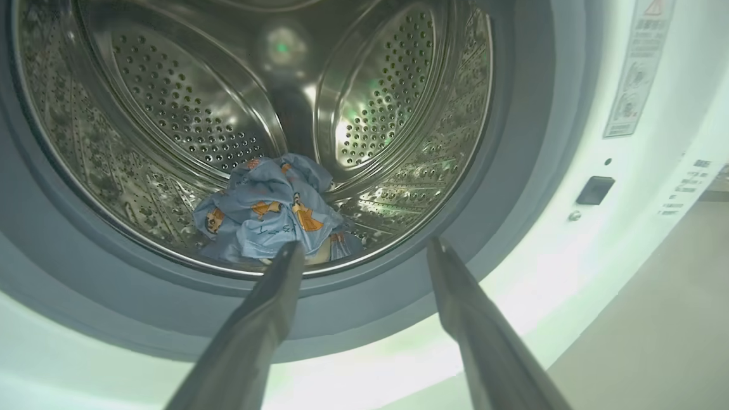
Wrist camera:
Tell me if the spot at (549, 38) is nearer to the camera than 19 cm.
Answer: Yep
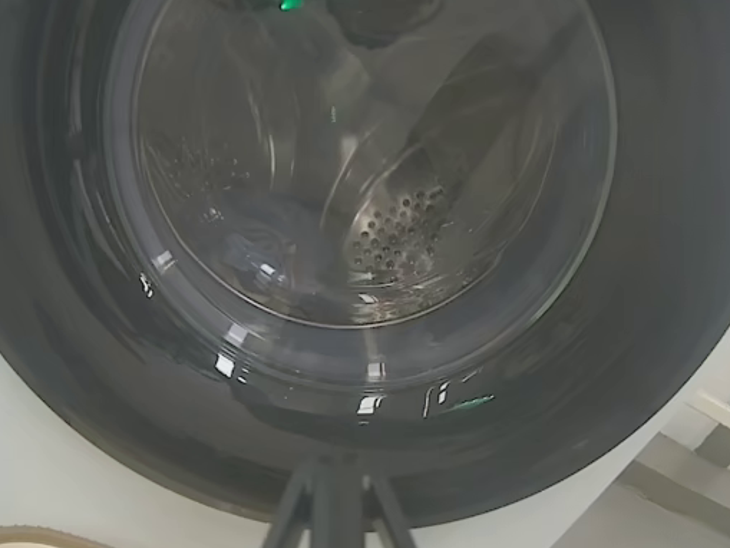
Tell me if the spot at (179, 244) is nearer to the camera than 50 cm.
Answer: Yep
